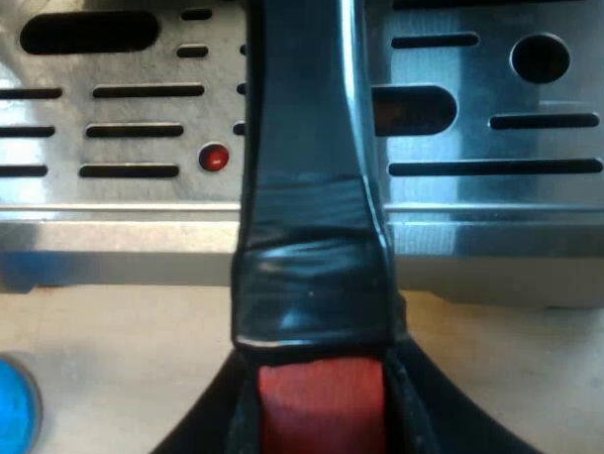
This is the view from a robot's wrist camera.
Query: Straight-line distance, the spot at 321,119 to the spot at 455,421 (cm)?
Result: 5.0
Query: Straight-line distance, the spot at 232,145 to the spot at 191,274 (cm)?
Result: 5.0
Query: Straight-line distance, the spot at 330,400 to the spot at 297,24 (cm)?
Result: 6.2
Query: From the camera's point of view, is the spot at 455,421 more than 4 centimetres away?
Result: Yes
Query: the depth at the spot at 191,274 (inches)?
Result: 8.8
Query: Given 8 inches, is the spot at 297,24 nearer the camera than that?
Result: Yes
